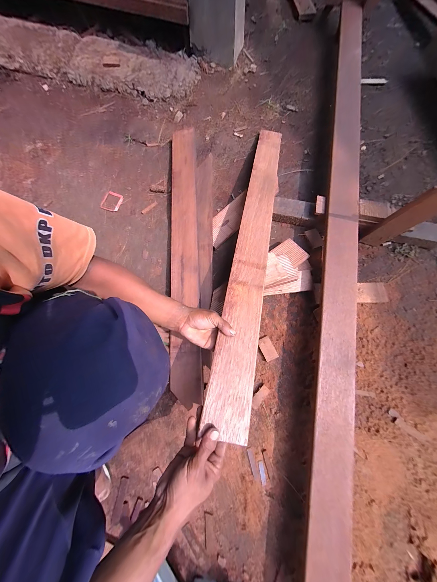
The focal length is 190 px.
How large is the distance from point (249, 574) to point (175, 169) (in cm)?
110.7

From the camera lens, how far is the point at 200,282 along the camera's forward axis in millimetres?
567

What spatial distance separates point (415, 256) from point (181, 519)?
0.900 metres

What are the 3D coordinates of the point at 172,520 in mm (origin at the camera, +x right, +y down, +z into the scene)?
(-62, 311, 257)

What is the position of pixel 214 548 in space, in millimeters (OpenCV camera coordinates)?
(-9, 581, 428)

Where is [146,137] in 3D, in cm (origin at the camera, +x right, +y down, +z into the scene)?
(-29.1, -62.3, 77.2)

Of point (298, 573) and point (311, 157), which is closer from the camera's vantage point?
point (298, 573)

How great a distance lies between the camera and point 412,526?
0.440 metres

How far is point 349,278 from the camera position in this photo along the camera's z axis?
0.517 m

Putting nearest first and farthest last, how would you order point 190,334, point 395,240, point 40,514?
point 40,514
point 190,334
point 395,240

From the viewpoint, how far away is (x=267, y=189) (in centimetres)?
60.6

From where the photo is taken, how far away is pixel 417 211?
477 mm

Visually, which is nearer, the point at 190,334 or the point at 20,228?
the point at 20,228

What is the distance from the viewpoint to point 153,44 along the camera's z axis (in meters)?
0.854

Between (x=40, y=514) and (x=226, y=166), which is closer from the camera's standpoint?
(x=40, y=514)

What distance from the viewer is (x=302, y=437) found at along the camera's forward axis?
498mm

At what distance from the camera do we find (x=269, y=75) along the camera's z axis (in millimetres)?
855

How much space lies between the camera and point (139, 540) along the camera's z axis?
0.826 ft

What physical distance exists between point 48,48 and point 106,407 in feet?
5.025

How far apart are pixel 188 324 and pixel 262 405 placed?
32.2cm

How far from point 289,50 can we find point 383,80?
17.28 inches

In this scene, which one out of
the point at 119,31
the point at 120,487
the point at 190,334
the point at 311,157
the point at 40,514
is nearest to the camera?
the point at 40,514

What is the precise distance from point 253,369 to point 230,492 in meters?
0.344
